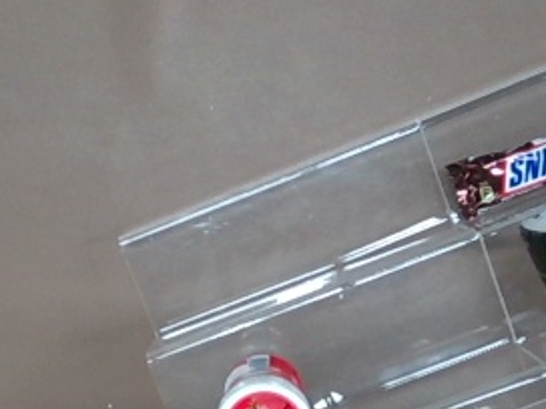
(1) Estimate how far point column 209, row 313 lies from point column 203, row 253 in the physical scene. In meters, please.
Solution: Around 0.044 meters.
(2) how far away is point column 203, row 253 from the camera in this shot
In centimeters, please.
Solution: Around 57.6 centimeters.
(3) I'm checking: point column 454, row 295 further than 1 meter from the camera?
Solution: No.
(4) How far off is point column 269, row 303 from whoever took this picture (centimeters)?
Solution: Around 57.1 centimeters.
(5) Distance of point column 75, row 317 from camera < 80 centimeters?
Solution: Yes.
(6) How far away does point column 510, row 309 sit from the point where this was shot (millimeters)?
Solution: Around 578 millimeters.
